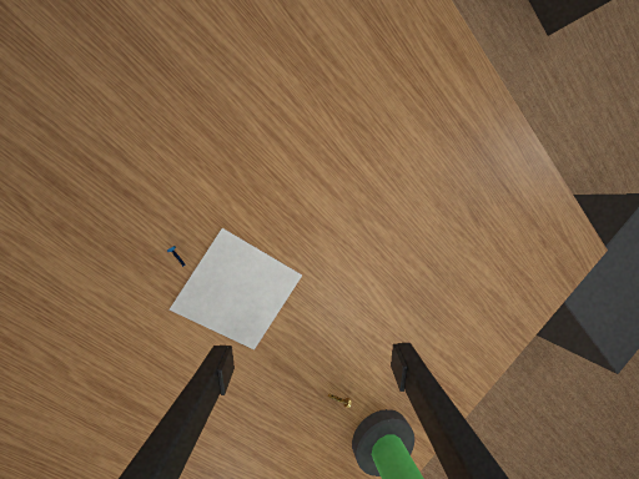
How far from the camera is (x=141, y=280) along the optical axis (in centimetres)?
28.4

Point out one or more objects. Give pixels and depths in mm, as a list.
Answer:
- tile (236,290): 306 mm
- bolt (177,257): 284 mm

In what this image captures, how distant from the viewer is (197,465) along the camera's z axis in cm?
32.9

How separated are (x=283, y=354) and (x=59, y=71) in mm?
369

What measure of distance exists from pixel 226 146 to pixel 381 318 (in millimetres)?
287

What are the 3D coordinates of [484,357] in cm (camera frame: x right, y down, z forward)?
(25.8, 18.4, 41.2)

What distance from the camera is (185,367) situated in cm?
30.8

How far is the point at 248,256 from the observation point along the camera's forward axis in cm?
30.4

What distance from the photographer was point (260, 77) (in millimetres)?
283

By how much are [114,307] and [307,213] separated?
232mm

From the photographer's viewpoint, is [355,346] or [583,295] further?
[583,295]

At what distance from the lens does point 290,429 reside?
1.155 ft

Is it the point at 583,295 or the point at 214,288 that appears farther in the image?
the point at 583,295

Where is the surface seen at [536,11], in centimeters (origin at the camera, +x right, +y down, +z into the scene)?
(101.5, -106.7, 124.0)

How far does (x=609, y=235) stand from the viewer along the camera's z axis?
106.1 cm

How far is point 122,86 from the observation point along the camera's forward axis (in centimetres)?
25.6

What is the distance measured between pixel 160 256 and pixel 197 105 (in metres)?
0.16

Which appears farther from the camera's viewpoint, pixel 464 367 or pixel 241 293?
pixel 464 367
